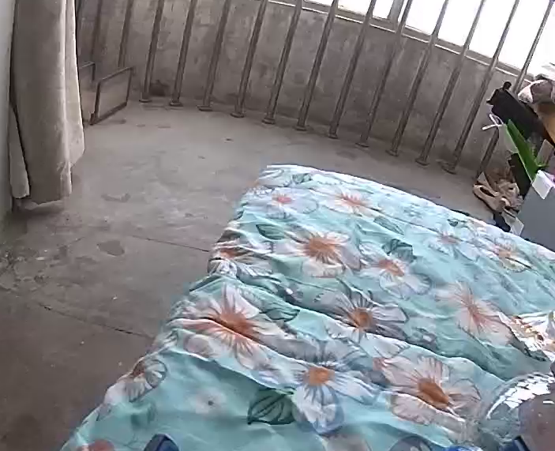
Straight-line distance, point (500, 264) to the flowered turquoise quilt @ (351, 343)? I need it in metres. 0.217
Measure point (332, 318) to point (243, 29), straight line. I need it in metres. 2.024
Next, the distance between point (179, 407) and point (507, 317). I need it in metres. 0.260
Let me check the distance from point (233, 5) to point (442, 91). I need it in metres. 1.020
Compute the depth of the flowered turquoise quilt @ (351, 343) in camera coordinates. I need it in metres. 0.280
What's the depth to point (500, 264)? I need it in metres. 0.419
